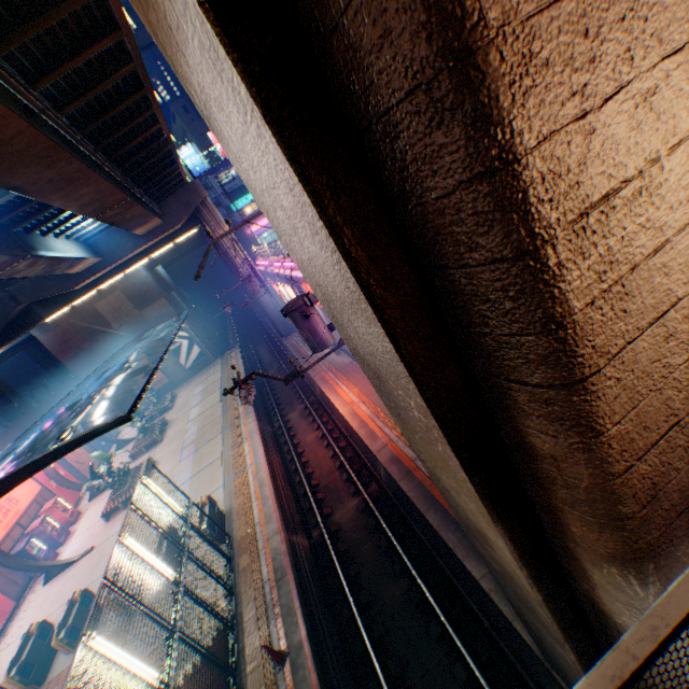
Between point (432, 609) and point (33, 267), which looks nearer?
point (432, 609)

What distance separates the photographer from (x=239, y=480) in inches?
680

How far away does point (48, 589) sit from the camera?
18.2 metres

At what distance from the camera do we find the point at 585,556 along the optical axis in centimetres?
278

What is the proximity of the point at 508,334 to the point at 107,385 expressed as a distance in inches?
813

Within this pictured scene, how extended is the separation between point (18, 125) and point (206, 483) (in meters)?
16.6

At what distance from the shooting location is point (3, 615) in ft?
56.6

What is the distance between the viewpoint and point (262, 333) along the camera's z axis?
4559 centimetres

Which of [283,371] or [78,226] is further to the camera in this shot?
[283,371]

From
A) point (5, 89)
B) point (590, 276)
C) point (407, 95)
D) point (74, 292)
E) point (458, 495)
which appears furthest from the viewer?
point (74, 292)

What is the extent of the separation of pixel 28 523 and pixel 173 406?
46.2 feet

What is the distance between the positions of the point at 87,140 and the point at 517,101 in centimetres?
1782

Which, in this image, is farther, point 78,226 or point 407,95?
point 78,226

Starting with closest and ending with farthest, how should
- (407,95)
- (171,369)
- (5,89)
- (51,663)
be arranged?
(407,95)
(5,89)
(51,663)
(171,369)

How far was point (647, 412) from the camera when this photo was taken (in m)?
2.06

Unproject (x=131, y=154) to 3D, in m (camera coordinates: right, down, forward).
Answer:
(-10.60, -9.47, 17.17)

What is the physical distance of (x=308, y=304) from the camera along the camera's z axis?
9500 mm

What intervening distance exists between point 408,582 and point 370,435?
563 cm

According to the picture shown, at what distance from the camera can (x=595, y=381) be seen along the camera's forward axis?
1.84 m

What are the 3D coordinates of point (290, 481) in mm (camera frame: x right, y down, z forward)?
(-2762, 6973, 17500)

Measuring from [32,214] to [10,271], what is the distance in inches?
124

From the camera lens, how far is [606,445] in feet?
6.57

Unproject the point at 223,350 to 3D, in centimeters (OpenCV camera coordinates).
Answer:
(-1545, 76, 4394)
